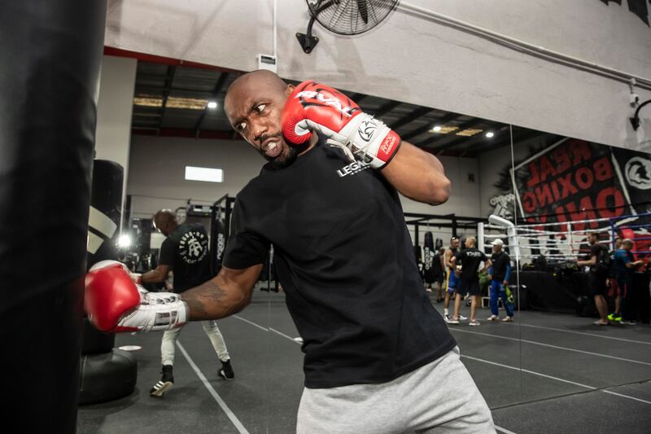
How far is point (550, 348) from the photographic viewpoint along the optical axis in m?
3.95

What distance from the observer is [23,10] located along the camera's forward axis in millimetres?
760

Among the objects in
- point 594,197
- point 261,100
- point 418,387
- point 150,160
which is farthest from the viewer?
point 594,197

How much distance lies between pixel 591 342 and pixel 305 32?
4091 mm

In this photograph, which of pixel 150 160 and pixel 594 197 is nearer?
pixel 150 160

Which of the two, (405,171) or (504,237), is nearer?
(405,171)

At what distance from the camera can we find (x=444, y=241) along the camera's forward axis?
3141mm

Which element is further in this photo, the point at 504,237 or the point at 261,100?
the point at 504,237

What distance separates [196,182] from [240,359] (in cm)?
142

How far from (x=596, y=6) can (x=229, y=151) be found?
4.12 m

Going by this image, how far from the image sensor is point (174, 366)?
349 centimetres

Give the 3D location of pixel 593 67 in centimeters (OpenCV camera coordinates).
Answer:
(258, -143, 416)

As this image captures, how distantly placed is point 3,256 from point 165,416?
231 centimetres

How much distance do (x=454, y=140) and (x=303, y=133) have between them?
2.53 m

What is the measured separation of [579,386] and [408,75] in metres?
2.80

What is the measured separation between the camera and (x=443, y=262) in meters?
3.10

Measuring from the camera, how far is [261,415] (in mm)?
2674

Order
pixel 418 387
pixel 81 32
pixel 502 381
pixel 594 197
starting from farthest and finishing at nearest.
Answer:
pixel 594 197 > pixel 502 381 > pixel 418 387 > pixel 81 32

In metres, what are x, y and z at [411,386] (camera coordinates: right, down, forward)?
(0.20, 0.40, 1.03)

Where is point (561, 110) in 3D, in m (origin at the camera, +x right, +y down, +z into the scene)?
(2.16, -0.98, 3.96)

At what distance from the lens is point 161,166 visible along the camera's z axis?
250cm

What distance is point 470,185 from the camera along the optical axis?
10.6 ft

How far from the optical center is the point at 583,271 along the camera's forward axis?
4785 mm
